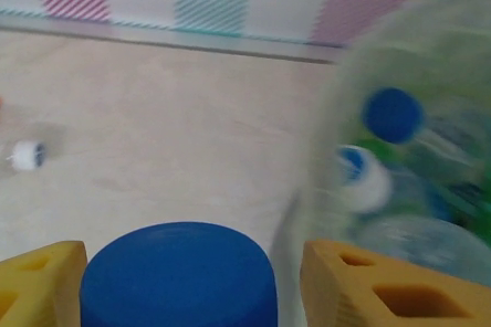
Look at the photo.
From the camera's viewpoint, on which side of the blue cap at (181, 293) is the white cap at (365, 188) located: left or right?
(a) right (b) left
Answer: (a) right
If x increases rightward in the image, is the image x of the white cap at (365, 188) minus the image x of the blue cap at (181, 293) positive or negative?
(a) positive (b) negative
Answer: (a) positive
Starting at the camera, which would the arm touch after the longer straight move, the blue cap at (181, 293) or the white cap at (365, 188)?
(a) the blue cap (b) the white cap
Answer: (b) the white cap
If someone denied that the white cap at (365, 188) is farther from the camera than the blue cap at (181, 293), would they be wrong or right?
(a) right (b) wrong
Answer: (b) wrong
